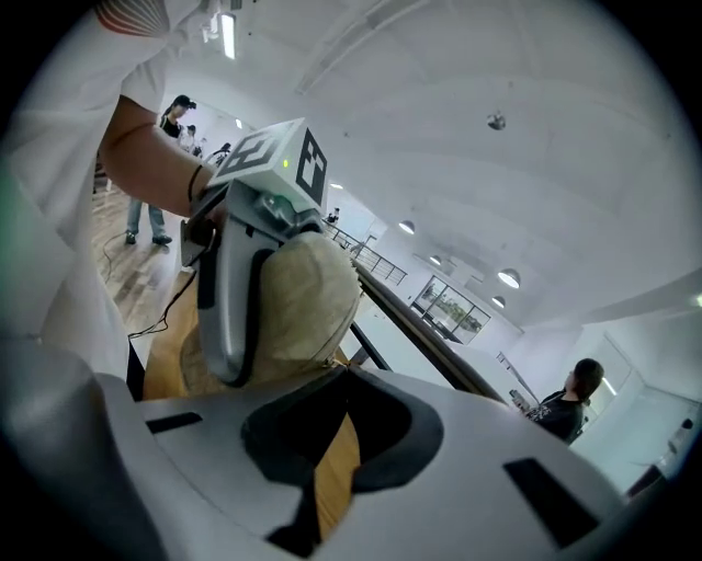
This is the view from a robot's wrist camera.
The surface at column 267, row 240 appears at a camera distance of 0.128 meters.
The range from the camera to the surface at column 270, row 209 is 0.121 meters.
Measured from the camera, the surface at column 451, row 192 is 3.154 meters away.
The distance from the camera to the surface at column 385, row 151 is 3.132 meters.
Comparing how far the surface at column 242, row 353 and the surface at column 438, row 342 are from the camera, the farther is the surface at column 438, row 342.
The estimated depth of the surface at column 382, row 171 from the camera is 3.830 meters.
